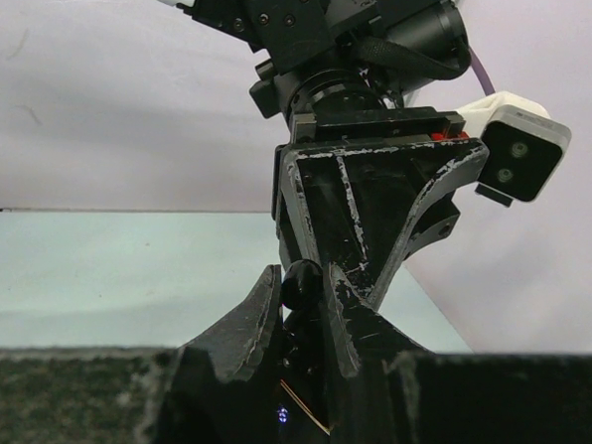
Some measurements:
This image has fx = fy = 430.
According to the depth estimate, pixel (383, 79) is 0.264 m from the camera.
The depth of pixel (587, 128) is 0.537 m.
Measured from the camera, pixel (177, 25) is 0.593 m away.
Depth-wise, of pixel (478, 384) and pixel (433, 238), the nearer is pixel (478, 384).
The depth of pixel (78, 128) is 0.635 m.
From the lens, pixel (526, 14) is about 0.606 m away.
